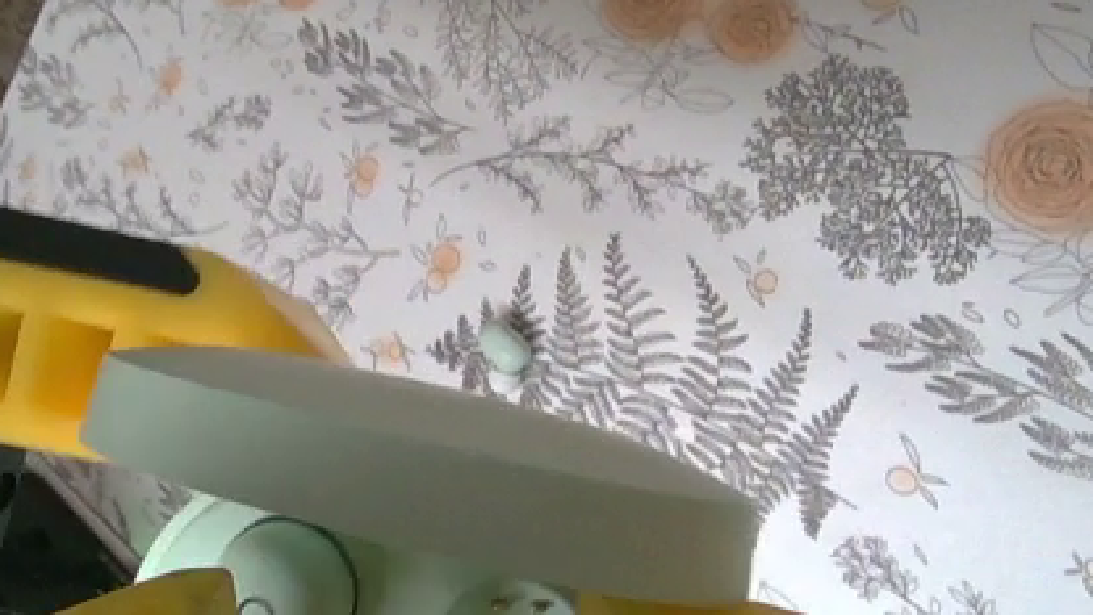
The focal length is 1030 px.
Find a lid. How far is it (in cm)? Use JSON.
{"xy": [382, 458], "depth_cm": 7.7}
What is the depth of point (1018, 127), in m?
0.307
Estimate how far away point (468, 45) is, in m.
0.425
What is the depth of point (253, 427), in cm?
8.0
